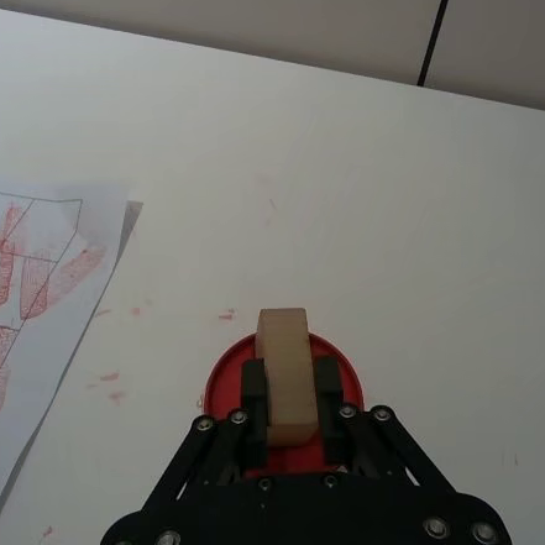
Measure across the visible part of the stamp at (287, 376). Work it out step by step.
Real span ≈ 1.6 cm
Endpoints: (267, 378), (312, 374)
Span in the image = √((312 - 267)² + (378 - 374)²) = 45 px
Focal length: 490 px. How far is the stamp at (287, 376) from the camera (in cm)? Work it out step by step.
Depth = focal length × real span / span in the image = 490 × 1.6 / 45 = 17.4 cm
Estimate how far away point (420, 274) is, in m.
0.25
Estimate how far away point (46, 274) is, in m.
0.24
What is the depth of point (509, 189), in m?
0.28
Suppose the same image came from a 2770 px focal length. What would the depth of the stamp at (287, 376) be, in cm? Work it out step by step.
Depth = focal length × real span / span in the image = 2770 × 1.6 / 45 = 98.5 cm
